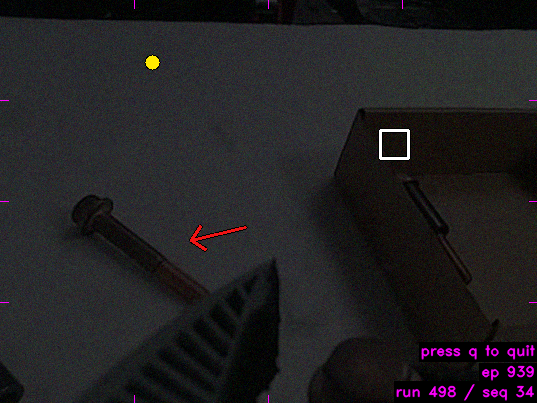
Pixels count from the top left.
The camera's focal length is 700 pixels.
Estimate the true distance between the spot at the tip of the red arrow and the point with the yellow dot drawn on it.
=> 15.3 centimetres.
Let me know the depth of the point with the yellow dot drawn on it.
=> 44.5 centimetres.
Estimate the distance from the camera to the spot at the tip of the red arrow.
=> 34.0 centimetres.
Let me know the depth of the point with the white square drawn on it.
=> 38.8 centimetres.
